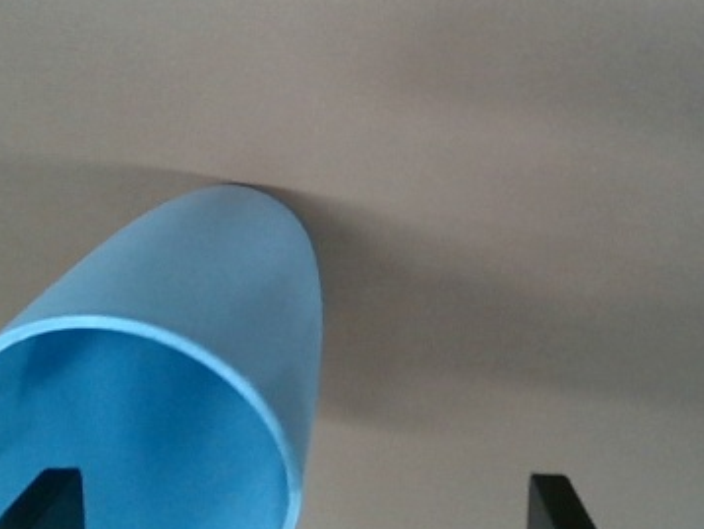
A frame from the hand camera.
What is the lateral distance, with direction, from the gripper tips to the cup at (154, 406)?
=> From here, 0.051 metres to the left.
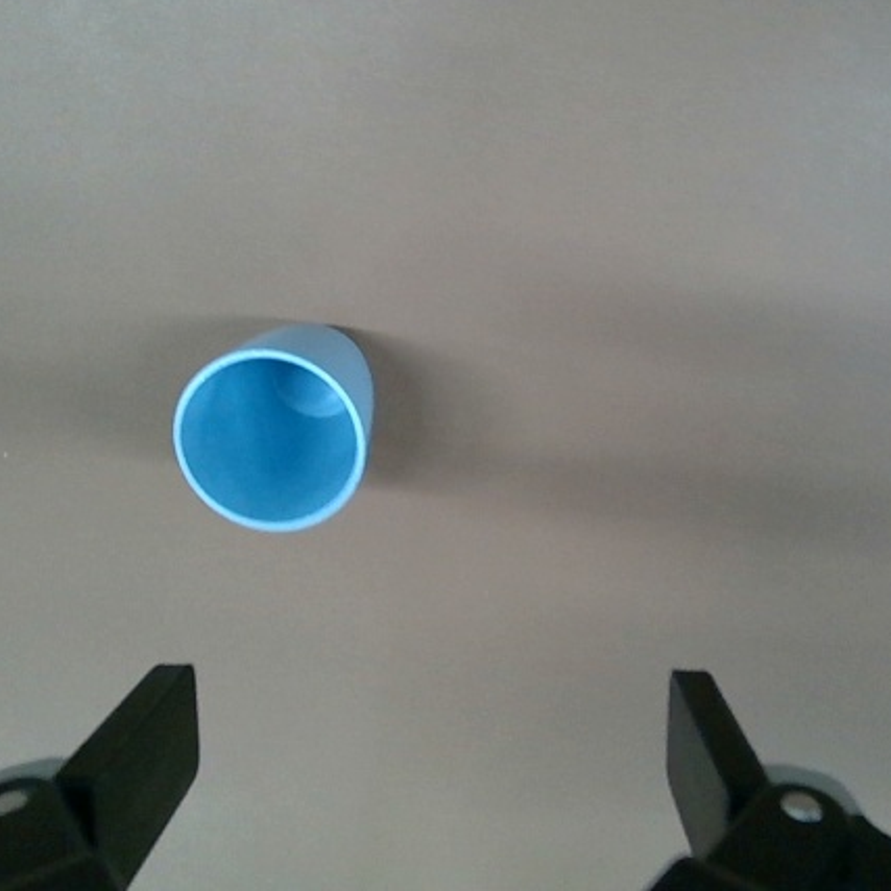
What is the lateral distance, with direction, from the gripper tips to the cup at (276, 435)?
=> From here, 0.097 metres to the left.
